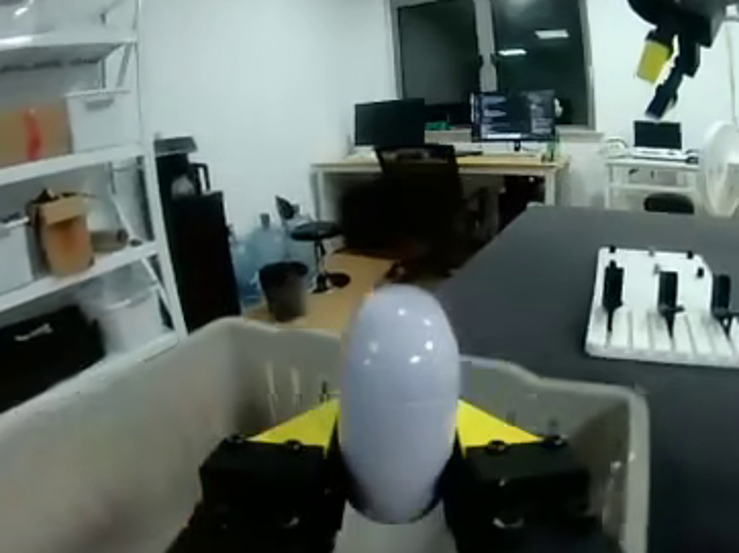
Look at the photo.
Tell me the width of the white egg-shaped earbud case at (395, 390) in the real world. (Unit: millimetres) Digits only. 24
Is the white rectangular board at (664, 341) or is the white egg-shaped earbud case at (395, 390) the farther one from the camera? white rectangular board
